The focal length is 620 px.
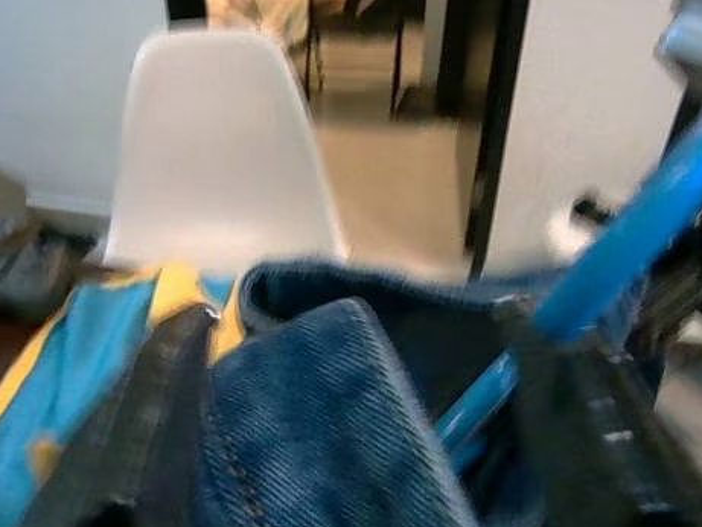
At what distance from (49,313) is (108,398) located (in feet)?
1.536

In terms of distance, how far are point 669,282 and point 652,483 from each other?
161mm

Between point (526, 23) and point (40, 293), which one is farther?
point (526, 23)

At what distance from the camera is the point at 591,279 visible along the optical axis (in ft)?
0.297

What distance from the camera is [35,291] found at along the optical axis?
48.7cm

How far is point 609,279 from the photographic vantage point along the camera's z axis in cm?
9.0

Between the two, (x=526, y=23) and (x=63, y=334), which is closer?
(x=63, y=334)

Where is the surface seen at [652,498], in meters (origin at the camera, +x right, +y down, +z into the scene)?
(0.032, 0.025, 0.069)

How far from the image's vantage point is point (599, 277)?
9.0 centimetres

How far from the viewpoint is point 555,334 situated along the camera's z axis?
91 millimetres

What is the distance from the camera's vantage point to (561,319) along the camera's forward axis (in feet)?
0.303

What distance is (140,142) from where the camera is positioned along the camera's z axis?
0.962 metres

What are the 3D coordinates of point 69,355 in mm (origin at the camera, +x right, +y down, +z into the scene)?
(-203, 66, 441)

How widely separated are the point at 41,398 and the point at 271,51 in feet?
2.300

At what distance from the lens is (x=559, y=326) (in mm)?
92

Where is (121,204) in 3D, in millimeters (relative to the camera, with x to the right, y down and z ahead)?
(-360, -92, 954)

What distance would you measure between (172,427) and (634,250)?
0.066 m

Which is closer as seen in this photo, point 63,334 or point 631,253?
point 631,253

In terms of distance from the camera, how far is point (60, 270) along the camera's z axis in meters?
0.523

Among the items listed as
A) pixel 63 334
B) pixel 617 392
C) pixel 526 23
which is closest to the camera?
pixel 617 392

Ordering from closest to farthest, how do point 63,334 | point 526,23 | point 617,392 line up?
point 617,392 < point 63,334 < point 526,23
